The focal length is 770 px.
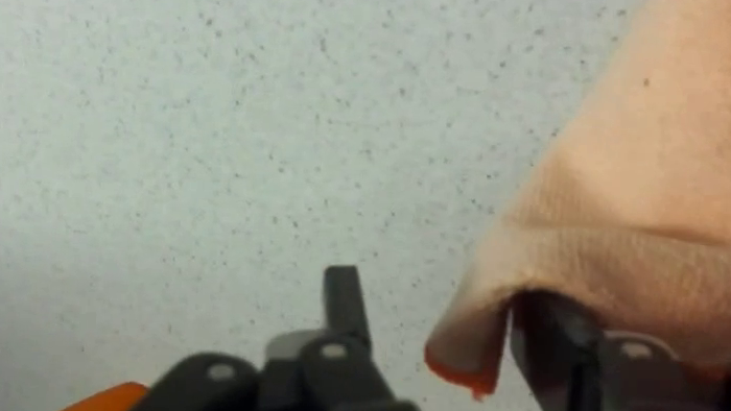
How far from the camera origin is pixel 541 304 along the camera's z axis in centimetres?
15.7

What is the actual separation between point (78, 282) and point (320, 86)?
7.58 inches

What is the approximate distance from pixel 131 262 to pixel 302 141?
0.13 metres

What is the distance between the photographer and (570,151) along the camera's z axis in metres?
0.19

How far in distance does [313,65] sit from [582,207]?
0.419 feet

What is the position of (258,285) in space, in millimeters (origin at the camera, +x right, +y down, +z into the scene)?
(-47, 35, 331)

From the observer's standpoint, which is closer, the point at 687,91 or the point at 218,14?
the point at 687,91

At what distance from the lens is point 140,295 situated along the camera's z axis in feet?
1.22

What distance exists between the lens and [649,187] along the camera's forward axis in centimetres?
17.8

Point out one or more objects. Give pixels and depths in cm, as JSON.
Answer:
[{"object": "towel", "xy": [705, 104], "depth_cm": 17.6}]

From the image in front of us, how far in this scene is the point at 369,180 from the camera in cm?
28.5

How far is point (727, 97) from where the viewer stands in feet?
0.57

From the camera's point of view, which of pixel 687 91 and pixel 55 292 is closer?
pixel 687 91

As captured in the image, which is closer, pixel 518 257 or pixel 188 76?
pixel 518 257

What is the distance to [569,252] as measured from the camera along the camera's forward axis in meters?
0.17

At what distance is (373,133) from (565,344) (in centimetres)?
14.9

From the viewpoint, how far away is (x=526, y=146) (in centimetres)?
25.3

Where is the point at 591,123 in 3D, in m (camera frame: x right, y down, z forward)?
(0.054, -0.020, 0.190)
